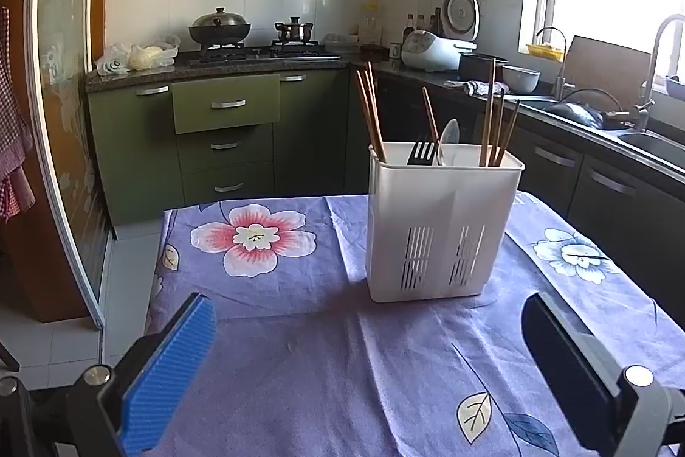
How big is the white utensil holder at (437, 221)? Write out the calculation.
Actual size ≈ 16.2 cm
Opposite edges: (441, 297), (448, 145)
Apparent size = √((448 - 441)² + (297 - 145)²) = 152 px
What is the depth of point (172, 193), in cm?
163.7
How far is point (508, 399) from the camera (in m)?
0.273
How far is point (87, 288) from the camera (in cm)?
100.4
